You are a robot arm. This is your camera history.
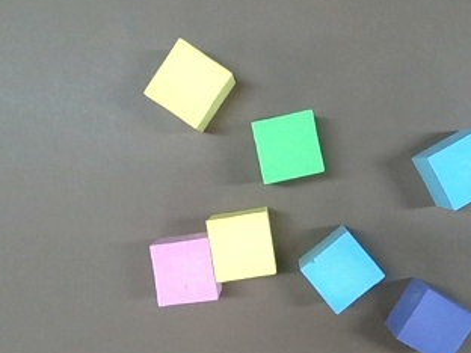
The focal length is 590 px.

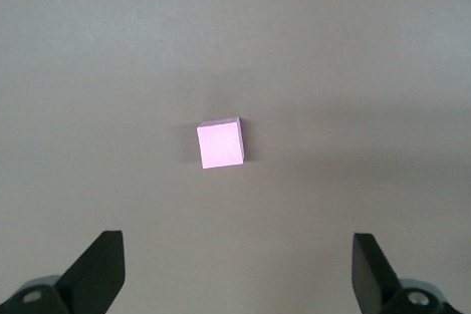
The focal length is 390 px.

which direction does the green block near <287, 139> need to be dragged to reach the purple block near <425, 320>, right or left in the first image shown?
right
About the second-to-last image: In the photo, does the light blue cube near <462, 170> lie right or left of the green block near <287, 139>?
right
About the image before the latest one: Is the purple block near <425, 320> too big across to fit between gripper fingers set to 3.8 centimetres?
Yep.
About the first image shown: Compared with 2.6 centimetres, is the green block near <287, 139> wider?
Yep.
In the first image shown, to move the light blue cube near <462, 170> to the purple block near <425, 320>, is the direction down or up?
down
